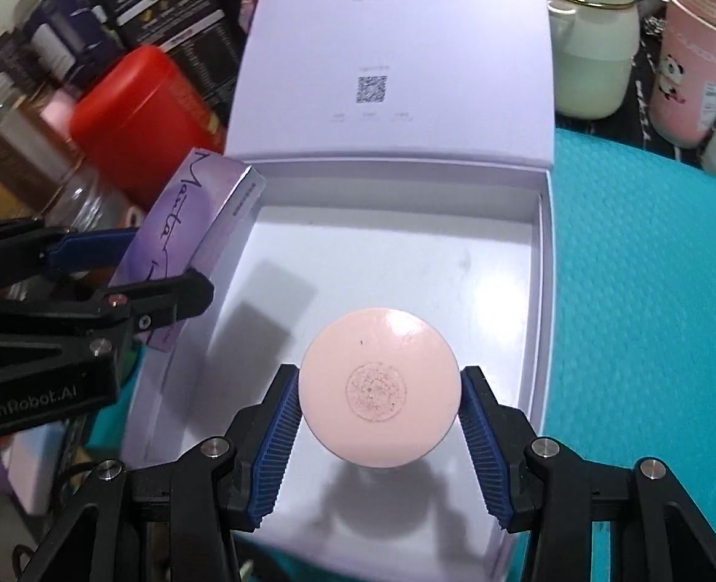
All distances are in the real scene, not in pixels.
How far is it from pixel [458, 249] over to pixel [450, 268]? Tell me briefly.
Around 1.5 centimetres, point to point.
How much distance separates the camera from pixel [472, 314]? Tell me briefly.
Approximately 22.2 centimetres.
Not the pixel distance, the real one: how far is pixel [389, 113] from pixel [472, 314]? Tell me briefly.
13.2 centimetres
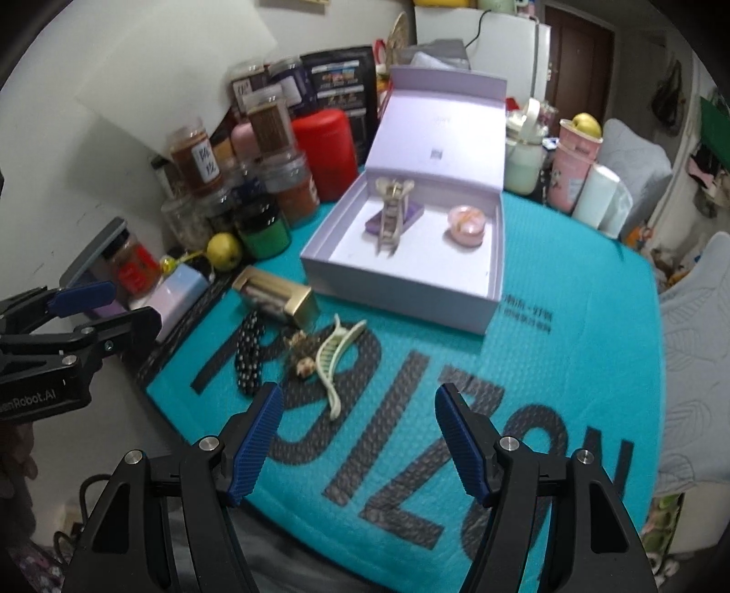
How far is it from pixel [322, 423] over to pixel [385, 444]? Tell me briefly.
Around 6.4 centimetres, point to point.
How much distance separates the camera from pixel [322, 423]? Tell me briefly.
Approximately 25.4 centimetres.
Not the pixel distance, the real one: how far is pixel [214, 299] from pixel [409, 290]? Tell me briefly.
27.6 centimetres
